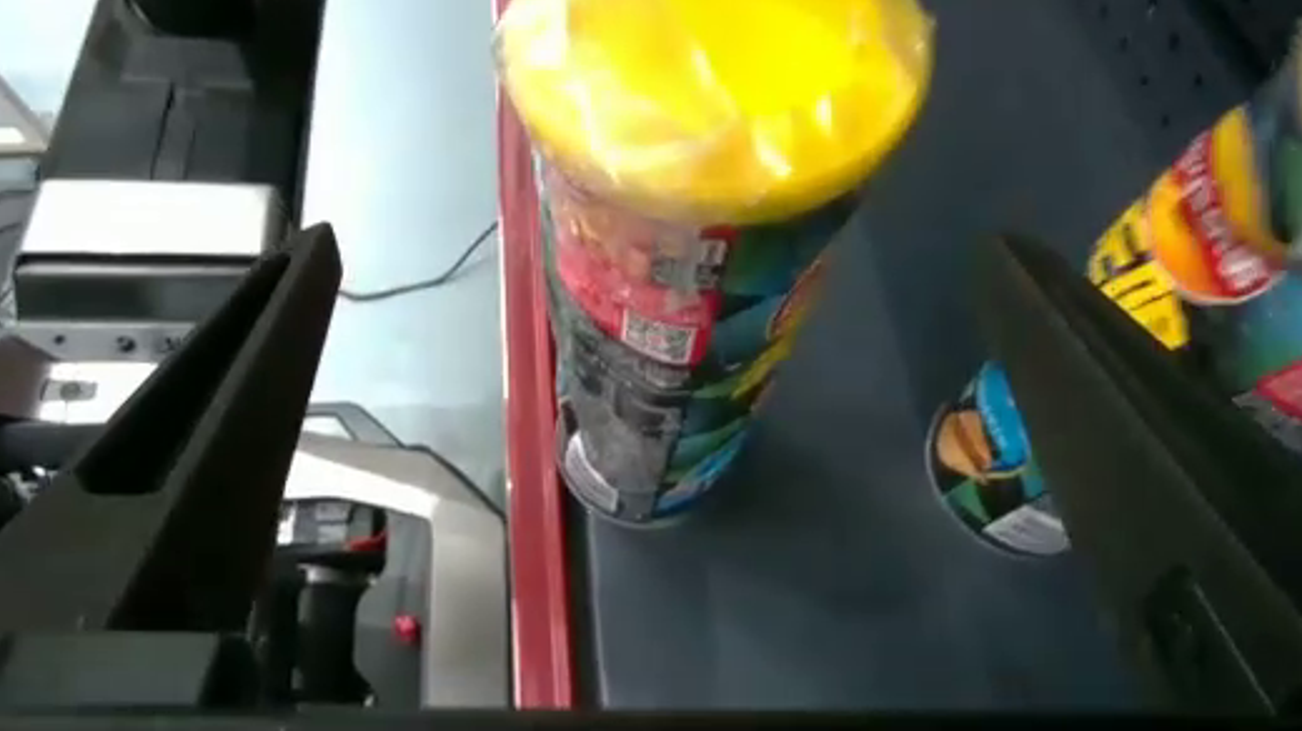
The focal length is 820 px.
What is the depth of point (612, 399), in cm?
18.9
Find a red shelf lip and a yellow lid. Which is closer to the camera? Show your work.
Red shelf lip: pixel (544, 657), depth ≈ 29.0 cm
Yellow lid: pixel (717, 28), depth ≈ 11.9 cm
Comparison: 11.9 < 29.0
Closer: yellow lid
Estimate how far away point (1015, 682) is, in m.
0.280
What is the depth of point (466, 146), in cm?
151.5
